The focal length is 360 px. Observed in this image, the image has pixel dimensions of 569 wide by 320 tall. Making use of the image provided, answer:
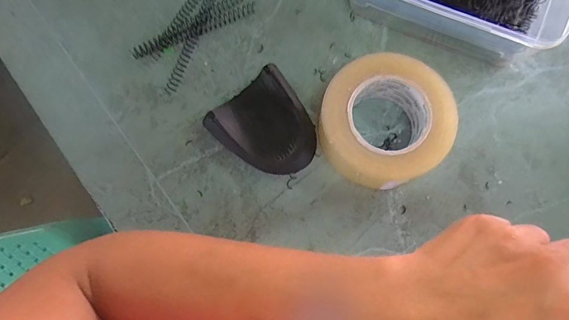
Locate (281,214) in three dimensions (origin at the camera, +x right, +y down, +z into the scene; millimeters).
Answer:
(-3, 58, 382)

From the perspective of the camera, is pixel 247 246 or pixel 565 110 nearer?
pixel 247 246

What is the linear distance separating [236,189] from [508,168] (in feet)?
0.97

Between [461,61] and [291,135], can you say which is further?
[461,61]

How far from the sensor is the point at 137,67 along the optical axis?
0.44 metres

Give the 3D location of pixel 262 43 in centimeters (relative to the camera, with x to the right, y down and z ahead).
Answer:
(-2.6, -14.2, 43.9)

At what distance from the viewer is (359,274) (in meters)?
0.19

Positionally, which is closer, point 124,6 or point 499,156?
point 499,156

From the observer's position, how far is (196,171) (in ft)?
1.30

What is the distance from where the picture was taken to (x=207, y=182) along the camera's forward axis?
0.39 metres

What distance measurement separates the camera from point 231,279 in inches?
7.91

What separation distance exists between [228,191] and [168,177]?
0.222ft

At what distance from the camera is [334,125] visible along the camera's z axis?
352 mm

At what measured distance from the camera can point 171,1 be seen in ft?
1.50

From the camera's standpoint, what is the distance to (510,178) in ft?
1.28

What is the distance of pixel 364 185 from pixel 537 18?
0.28 m

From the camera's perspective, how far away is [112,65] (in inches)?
17.49

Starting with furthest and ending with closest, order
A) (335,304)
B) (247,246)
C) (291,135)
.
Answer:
(291,135) → (247,246) → (335,304)

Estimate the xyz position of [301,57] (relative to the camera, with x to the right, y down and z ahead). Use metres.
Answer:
(0.020, -0.123, 0.431)

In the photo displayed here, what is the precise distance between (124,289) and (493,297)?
0.617 ft

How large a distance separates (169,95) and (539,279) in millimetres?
380

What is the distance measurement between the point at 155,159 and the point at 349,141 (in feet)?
0.70

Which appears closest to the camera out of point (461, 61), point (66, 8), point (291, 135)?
point (291, 135)
